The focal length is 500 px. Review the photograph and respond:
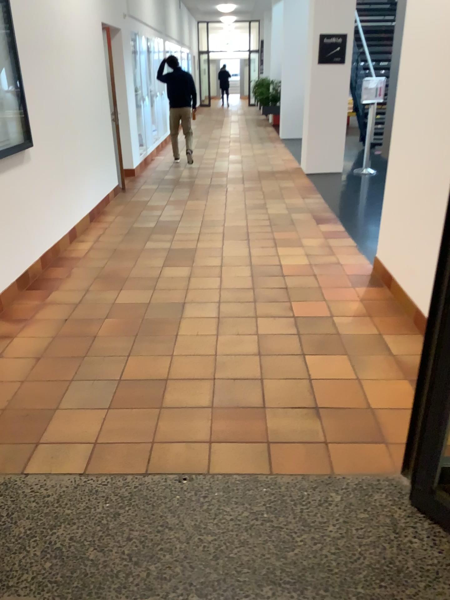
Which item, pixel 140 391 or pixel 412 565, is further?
pixel 140 391

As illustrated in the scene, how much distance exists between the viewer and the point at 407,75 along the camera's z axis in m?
3.32

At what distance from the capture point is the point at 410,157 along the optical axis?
3.25m

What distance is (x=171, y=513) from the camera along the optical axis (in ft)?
5.97

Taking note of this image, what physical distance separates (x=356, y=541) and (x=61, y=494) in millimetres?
1097

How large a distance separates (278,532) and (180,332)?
1.55 metres

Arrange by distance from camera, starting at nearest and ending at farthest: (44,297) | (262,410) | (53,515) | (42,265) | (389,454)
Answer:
(53,515) < (389,454) < (262,410) < (44,297) < (42,265)

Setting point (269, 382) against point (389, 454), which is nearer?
point (389, 454)

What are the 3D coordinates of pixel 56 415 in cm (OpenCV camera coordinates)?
(-79, 58, 236)

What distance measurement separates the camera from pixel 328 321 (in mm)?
3230

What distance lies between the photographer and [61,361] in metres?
2.82

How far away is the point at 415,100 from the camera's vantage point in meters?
3.18

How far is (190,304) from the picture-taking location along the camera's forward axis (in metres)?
3.48

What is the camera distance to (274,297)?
357 centimetres

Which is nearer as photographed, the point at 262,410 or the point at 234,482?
the point at 234,482

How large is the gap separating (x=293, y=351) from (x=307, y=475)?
97 centimetres

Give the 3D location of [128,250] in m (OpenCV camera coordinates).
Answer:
(-0.88, -0.39, 4.59)

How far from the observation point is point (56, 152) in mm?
4477

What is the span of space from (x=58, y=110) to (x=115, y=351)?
8.92ft

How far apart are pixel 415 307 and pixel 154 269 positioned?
2.07m

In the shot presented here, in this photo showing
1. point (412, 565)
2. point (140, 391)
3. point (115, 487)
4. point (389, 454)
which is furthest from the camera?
point (140, 391)

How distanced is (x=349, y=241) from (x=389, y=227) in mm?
1084

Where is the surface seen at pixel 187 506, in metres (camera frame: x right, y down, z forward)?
(-0.14, 0.79, 1.85)
